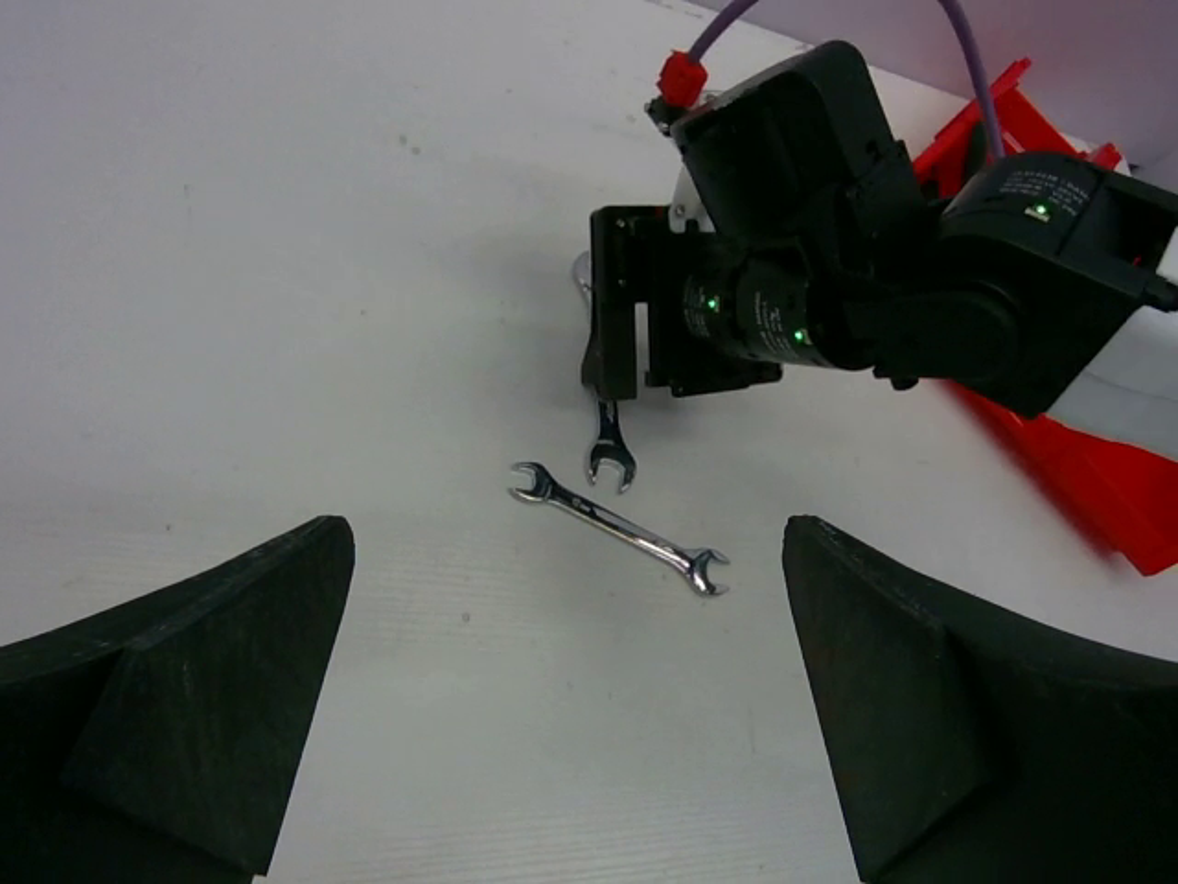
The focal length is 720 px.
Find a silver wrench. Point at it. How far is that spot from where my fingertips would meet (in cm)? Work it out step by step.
Where the fingertips would meet: at (565, 531), depth ≈ 14.9 cm
Silver wrench: at (692, 562), depth ≈ 43.4 cm
Ahead = object depth - fingertip depth = 43.4 - 14.9 = 28.5 cm
Right of the fingertips ≈ 6.6 cm
Down from the fingertips ≈ 5.0 cm
Straight-line distance = √(ahead² + right² + down²) = √(28.5² + 6.6² + 5.0²) = 29.7 cm
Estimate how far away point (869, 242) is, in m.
0.249
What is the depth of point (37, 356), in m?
0.351
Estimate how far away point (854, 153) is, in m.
0.242
